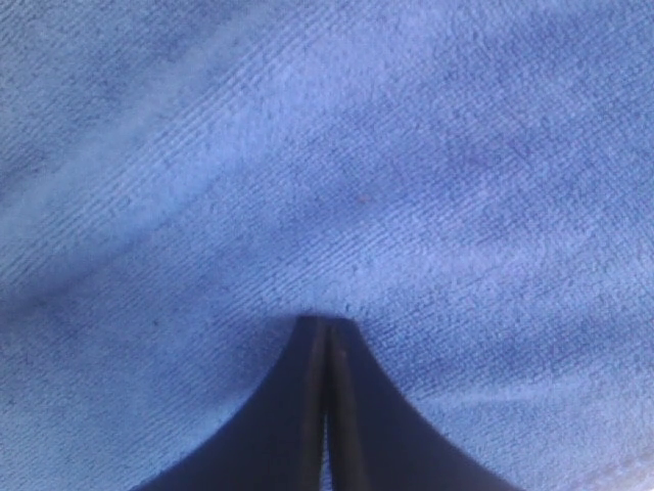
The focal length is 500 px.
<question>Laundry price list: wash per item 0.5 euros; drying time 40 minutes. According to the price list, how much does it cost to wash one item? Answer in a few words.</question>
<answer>0.5 euros</answer>
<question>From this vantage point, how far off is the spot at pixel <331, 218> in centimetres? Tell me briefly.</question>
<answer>Close to 10.9 centimeters.</answer>
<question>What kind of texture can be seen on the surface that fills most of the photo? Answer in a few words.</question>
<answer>Fine diagonal ribbed lines</answer>
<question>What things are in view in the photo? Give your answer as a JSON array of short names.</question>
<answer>["blue fabric", "dark gripper fingers"]</answer>
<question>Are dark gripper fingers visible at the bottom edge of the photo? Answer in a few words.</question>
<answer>Yes, they are.</answer>
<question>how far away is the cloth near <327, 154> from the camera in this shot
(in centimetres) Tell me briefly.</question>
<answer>Maybe 10.6 centimeters.</answer>
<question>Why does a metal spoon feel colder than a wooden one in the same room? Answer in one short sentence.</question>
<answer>Metal conducts heat away from your hand faster than wood does.</answer>
